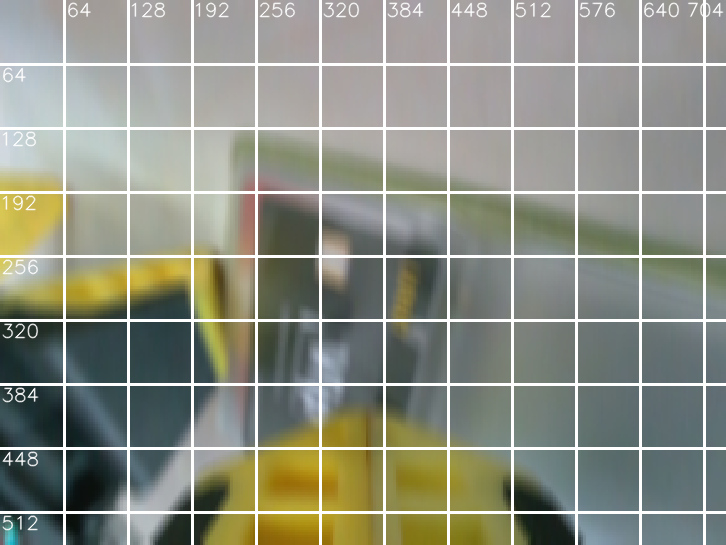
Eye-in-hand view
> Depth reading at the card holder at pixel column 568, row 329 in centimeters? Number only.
8.9
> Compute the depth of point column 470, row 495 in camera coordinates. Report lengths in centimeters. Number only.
6.2
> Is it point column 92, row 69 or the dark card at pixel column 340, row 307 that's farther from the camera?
point column 92, row 69
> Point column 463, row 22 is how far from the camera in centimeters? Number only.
9.1
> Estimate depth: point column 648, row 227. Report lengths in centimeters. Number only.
8.1
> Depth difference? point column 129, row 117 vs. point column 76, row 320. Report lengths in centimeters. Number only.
6.7
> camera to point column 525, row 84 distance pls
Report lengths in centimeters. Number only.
8.7
